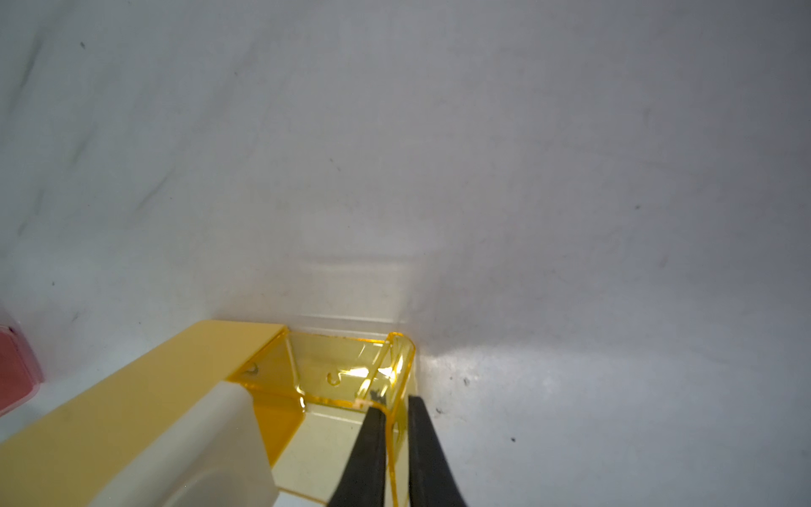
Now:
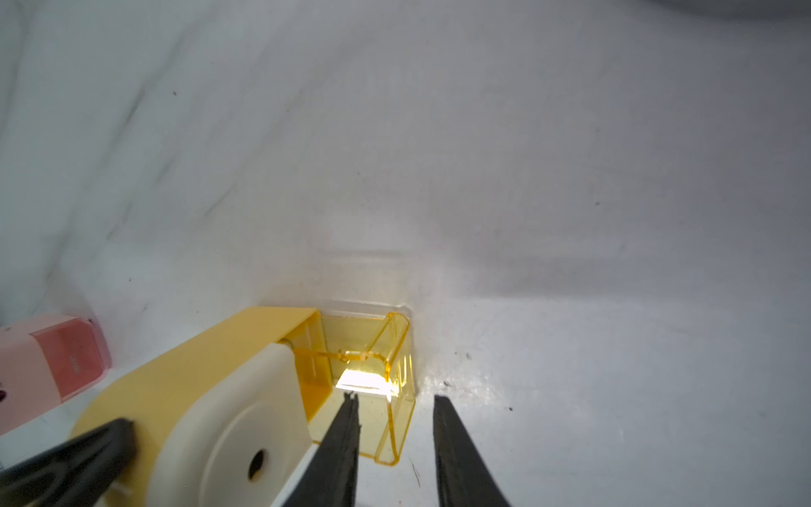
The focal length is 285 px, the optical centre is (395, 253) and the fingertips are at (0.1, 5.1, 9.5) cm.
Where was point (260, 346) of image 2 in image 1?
[206, 387]
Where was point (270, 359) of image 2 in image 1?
[218, 407]
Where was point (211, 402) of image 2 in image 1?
[127, 489]
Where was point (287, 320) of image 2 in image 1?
[246, 346]
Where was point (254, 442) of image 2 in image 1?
out of view
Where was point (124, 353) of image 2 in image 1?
[57, 367]
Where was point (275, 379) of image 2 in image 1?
[226, 433]
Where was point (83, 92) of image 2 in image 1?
out of view
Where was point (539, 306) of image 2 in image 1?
[555, 327]
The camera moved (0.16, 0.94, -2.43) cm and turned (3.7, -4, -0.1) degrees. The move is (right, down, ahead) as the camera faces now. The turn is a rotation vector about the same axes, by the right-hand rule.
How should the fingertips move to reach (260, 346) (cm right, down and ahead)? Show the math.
Same point in image 1: (206, 387)
Lens distortion: small
Corrected for the turn = (206, 387) rotated by (-3.7, 4, 0.1) degrees = (228, 403)
Parallax in y = 403 - 346 = 57 px
Pixels from centre = 403 - 253 = 150 px
Depth = (focal length · move down - pixels from centre · move ahead) / parallax = (285 · 0.94 - 150 · (-2.43)) / 57 = (267.9 - (-364.5)) / 57 = 632.4 / 57 = 11.1 cm
Right of the camera ≈ -5.3 cm
Down from the camera ≈ 3.4 cm
From the fingertips = (right, down, depth) - fingertips = (-5.3, 3.4, 11.1) - (0.1, 5.1, 9.5) = (-5.4, -1.7, 1.6) cm
Would the fingertips close on that exact spot? no
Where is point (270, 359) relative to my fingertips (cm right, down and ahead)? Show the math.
Same point in image 1: (218, 407)
Lens distortion: small
Corrected for the turn = (218, 407) rotated by (-3.7, 4, 0.1) degrees = (238, 424)
Parallax in y = 424 - 359 = 65 px
Pixels from centre = 424 - 253 = 171 px
Depth = (focal length · move down - pixels from centre · move ahead) / parallax = (285 · 0.94 - 171 · (-2.43)) / 65 = (267.9 - (-415.53)) / 65 = 683.43 / 65 = 10.5 cm
Right of the camera ≈ -4.6 cm
Down from the camera ≈ 3.6 cm
From the fingertips = (right, down, depth) - fingertips = (-4.6, 3.6, 10.5) - (0.1, 5.1, 9.5) = (-4.7, -1.5, 1.0) cm
Would the fingertips close on that exact spot? maybe
